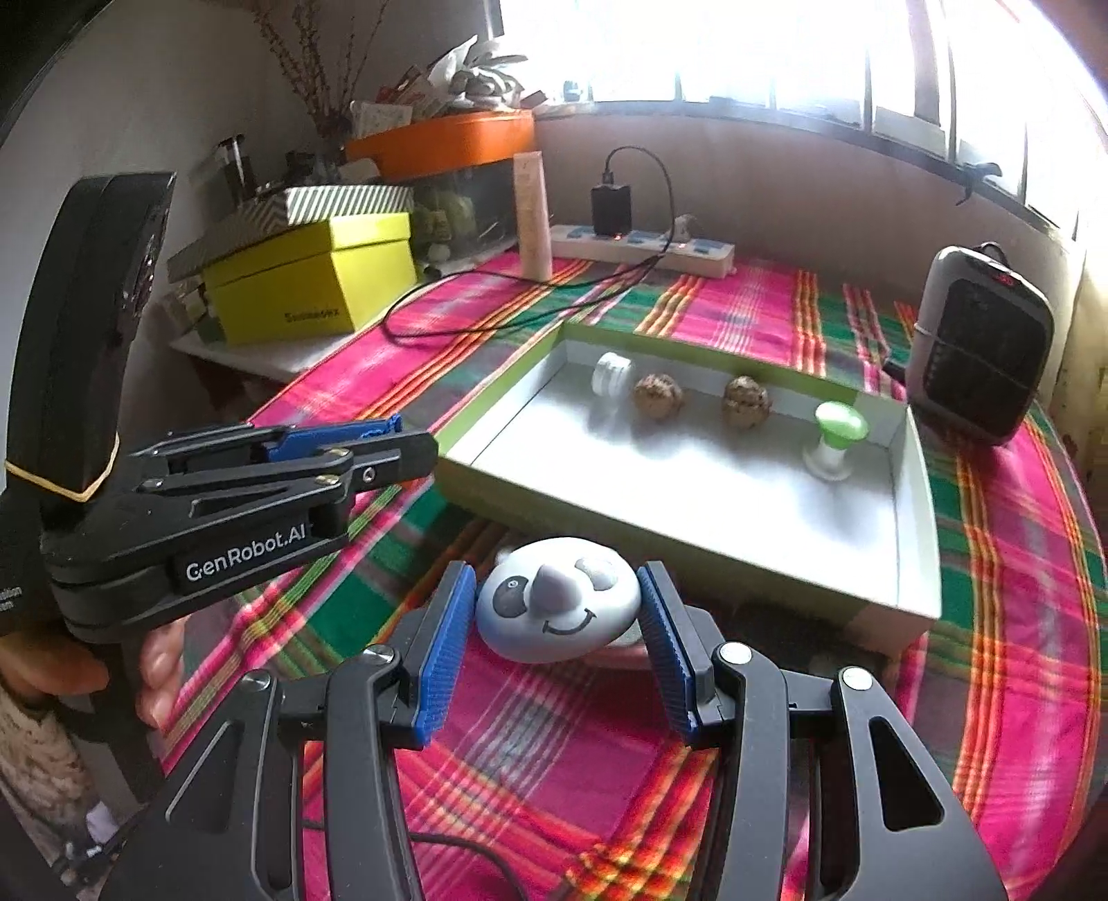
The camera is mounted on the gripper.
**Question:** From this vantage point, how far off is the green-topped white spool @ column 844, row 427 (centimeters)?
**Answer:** Approximately 18.7 centimeters.

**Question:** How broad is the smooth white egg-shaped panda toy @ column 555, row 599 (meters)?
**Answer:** The smooth white egg-shaped panda toy @ column 555, row 599: about 0.044 meters.

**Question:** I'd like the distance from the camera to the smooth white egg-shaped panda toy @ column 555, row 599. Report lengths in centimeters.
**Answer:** 10.0 centimeters, roughly.

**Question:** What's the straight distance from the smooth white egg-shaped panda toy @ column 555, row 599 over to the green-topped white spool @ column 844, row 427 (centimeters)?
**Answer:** It's about 18.5 centimeters.

